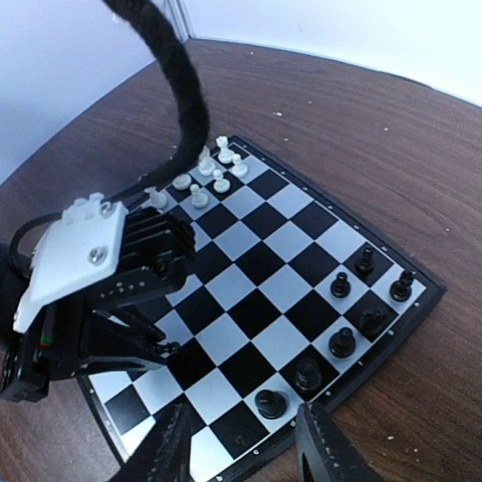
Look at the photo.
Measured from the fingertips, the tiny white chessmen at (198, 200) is 10 inches away.
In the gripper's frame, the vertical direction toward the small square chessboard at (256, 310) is down.
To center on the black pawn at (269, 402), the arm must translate right.
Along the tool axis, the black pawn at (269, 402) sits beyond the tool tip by 3 inches.
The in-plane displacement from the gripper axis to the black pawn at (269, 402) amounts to 1 inch right and 4 inches down.
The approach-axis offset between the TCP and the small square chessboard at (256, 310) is 6 inches.
